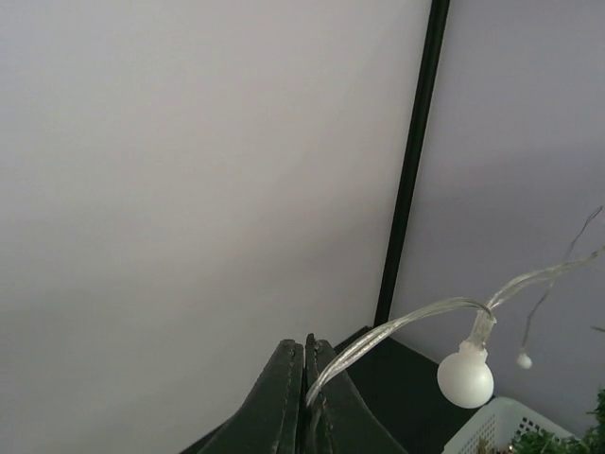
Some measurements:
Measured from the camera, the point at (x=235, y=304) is sixty-three centimetres away.
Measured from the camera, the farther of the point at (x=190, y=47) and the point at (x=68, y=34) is the point at (x=190, y=47).
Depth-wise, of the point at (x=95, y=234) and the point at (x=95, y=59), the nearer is the point at (x=95, y=59).
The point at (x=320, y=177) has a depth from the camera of sixty-nine centimetres.
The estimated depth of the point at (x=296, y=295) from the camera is seventy-six centimetres.
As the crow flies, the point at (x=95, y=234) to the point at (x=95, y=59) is nineteen centimetres.
